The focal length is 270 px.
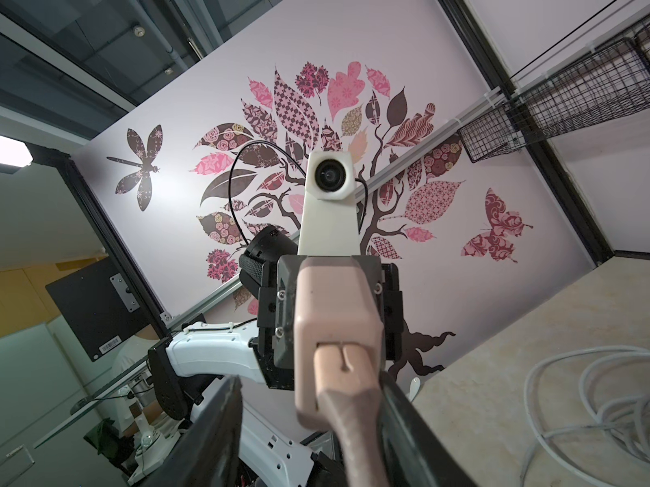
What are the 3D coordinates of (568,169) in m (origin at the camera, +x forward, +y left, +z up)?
(0.705, -0.591, 0.170)

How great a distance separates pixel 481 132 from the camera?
2.235 ft

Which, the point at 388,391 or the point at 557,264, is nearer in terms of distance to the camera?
the point at 388,391

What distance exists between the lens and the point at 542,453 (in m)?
0.425

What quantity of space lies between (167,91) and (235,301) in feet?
1.790

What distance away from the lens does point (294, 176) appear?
70.1 centimetres

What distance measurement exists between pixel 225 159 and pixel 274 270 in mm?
578

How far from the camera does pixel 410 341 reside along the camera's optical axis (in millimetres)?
745

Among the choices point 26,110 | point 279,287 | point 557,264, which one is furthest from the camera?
point 26,110

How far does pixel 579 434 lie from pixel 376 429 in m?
0.534

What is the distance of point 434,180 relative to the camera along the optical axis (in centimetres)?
72.1

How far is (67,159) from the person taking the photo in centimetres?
65.3

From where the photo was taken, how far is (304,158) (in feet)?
2.293

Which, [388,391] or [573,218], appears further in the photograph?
[573,218]

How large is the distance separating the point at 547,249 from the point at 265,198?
73.6 cm

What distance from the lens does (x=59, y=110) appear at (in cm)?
224.8

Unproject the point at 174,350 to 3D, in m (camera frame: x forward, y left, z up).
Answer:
(0.392, 0.222, -0.146)
